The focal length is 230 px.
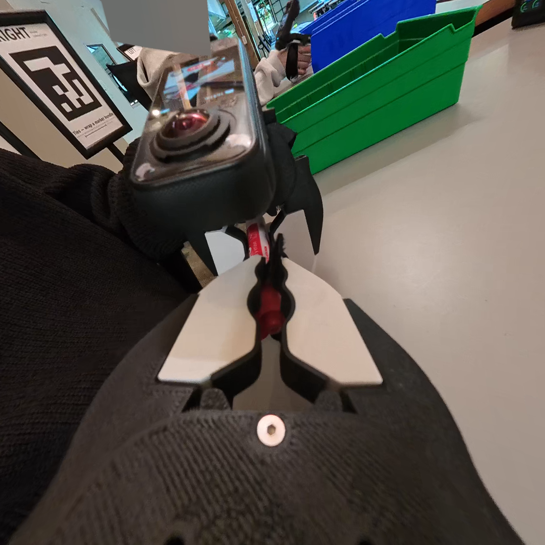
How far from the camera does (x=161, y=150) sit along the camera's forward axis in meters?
0.070

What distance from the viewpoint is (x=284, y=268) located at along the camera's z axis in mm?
118

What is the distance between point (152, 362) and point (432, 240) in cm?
25.0

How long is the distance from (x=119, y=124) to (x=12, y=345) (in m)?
0.879

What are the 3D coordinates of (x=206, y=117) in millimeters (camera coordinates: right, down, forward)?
(-20, -48, 71)

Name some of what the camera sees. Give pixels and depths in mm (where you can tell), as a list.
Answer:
- green bin (383, 88): 324 mm
- grey table (413, 236): 234 mm
- blue bin (368, 32)
- red caps (270, 306): 119 mm
- black hook-and-loop strap (277, 250): 139 mm
- black sleeve (73, 265): 258 mm

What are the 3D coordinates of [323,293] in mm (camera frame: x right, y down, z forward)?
(22, 9, 99)

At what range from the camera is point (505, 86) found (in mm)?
327

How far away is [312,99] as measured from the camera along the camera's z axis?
487 millimetres

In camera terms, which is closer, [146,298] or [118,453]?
[118,453]

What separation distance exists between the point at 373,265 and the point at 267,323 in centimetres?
15.8

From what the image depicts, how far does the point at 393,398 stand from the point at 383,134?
432mm

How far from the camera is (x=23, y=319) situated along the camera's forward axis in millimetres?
207

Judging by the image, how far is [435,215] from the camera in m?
0.239

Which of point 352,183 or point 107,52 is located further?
point 107,52

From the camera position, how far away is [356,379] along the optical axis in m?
0.066

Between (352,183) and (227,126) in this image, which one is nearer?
(227,126)

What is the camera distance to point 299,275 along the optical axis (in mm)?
111
